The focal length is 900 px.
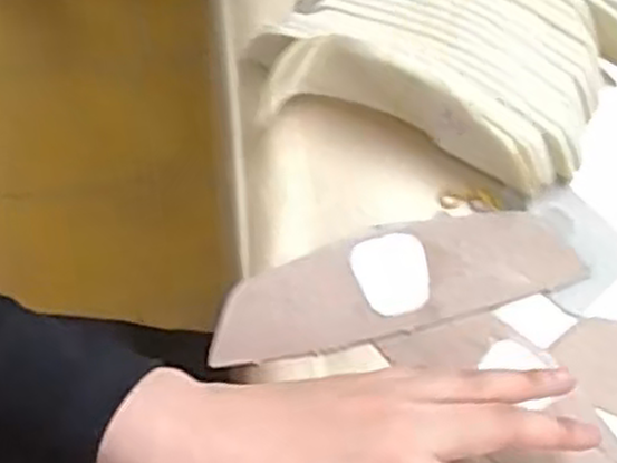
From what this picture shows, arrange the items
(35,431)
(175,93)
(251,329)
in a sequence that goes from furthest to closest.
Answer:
(175,93), (251,329), (35,431)

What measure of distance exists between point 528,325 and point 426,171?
0.301ft

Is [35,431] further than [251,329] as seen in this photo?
No

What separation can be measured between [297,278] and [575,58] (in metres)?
0.175

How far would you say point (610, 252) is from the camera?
0.440m

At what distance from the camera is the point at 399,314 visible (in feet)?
1.417

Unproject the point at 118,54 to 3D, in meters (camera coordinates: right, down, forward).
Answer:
(-0.272, -0.255, 1.283)

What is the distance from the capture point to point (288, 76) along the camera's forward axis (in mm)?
444

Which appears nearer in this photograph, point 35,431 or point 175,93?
point 35,431

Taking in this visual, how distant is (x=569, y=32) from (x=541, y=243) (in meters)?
0.107

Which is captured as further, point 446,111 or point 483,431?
point 446,111

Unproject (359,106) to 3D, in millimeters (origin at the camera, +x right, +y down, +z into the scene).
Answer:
(27, -65, 463)

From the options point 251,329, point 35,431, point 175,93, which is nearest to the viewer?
point 35,431

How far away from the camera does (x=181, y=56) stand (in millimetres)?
1259

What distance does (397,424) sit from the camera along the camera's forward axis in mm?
349

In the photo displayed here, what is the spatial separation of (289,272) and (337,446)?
0.383ft

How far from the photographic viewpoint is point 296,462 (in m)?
0.337

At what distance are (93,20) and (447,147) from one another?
0.965 m

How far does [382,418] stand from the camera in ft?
1.153

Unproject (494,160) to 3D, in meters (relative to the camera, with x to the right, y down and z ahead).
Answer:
(0.094, -0.036, 0.449)

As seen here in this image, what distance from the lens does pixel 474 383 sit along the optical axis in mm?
372

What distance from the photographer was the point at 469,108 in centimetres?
42.9

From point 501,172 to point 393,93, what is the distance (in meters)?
0.068
